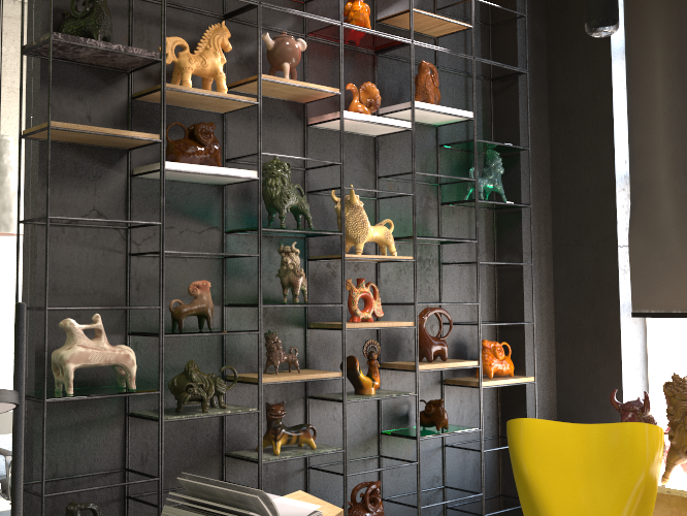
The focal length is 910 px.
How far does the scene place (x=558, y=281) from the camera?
559 cm

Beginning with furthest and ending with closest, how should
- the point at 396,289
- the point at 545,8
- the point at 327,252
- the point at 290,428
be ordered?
the point at 545,8 → the point at 396,289 → the point at 327,252 → the point at 290,428

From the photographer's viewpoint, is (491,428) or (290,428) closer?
(290,428)

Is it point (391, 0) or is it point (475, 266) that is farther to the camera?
point (475, 266)

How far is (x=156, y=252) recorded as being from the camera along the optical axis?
3.68 m

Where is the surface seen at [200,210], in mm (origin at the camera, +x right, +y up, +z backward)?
(-647, 217, -4100)

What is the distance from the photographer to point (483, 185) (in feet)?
17.0

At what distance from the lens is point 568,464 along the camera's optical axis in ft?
13.1

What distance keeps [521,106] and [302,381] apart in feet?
7.70

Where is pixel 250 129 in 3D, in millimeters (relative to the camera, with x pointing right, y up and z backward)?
(-445, 612, -4309)

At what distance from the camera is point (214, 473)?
4103 millimetres

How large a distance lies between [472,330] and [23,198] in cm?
278

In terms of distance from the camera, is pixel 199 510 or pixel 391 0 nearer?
pixel 199 510

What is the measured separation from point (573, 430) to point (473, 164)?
75.7 inches

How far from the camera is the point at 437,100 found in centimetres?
495

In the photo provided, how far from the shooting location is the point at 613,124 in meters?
5.34

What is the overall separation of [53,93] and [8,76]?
18cm

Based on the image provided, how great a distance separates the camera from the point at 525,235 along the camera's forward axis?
5449 mm

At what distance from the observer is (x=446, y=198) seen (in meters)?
5.26

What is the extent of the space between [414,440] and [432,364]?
52cm

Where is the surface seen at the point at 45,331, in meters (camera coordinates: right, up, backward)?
(-1.09, -0.27, -3.29)

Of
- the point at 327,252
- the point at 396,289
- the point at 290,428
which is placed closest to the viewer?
the point at 290,428

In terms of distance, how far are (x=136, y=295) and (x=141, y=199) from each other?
413 mm
